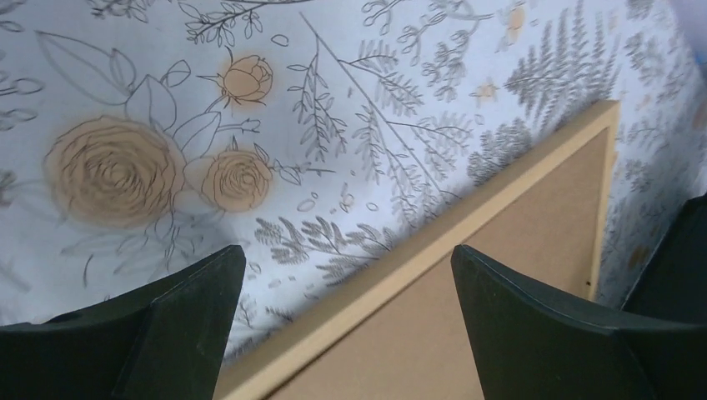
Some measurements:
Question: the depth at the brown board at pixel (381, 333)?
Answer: 8.1 inches

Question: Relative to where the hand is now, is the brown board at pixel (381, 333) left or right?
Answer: Right

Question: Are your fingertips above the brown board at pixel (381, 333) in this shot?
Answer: Yes

